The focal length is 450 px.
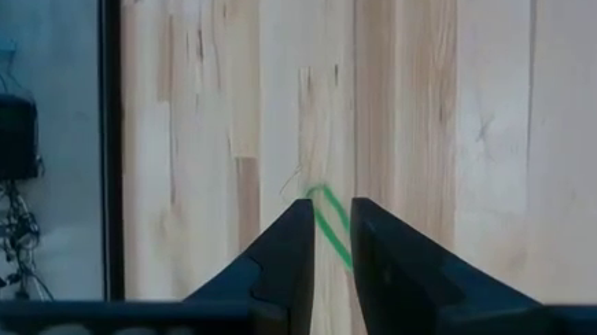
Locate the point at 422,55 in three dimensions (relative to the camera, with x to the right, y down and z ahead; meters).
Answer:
(0.086, -0.078, 0.306)

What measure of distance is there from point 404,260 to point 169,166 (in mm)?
442

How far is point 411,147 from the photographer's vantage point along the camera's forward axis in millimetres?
317

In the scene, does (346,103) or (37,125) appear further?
(37,125)

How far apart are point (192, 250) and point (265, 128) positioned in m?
0.165

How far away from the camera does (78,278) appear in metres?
2.372

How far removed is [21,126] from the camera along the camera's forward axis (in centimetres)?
254.3

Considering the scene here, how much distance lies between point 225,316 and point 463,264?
4.9cm

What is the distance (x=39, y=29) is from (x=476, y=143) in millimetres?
2803

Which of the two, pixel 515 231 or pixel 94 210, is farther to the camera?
pixel 94 210

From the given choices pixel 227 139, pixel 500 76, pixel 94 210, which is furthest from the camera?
pixel 94 210

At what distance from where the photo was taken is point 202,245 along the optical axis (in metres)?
0.462

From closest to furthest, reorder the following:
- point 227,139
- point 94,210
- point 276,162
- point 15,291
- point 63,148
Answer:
point 276,162
point 227,139
point 94,210
point 63,148
point 15,291

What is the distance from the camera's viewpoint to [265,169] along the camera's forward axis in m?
0.401

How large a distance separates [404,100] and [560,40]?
4.03 inches

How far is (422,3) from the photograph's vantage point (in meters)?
0.303

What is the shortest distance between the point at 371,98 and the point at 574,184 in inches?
5.62

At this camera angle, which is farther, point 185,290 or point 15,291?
point 15,291

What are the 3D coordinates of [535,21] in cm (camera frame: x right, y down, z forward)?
(14.2, -8.8, 26.2)

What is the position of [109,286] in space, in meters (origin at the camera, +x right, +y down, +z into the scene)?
(-0.233, 0.145, 0.551)

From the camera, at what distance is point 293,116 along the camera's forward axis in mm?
378

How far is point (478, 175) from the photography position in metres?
0.290

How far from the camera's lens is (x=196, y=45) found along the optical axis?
446 mm
